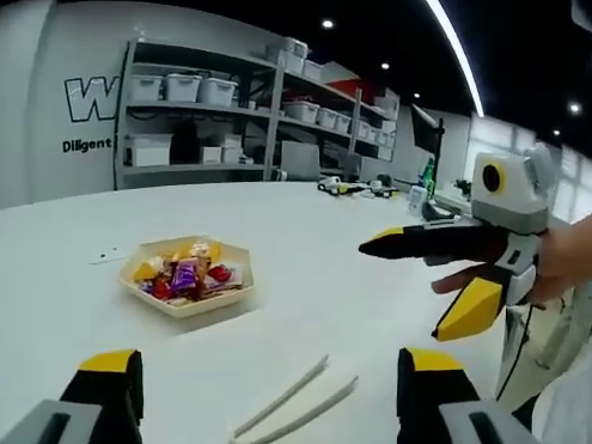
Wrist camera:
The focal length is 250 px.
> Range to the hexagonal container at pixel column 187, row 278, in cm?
Approx. 31.1cm
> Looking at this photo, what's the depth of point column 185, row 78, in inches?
Approx. 68.2in
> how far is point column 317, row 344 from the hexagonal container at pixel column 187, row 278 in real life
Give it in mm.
Approx. 191mm
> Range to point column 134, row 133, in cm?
Approx. 204.0cm
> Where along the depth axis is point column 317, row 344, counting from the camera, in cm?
Approx. 28.2cm
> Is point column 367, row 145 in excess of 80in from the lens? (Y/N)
Y
